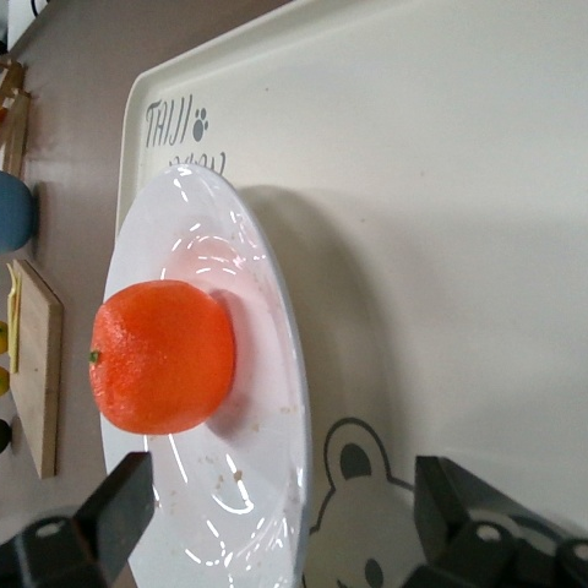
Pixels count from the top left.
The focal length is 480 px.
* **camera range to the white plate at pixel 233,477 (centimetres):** 22.2
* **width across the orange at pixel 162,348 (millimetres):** 62
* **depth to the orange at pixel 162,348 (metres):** 0.200
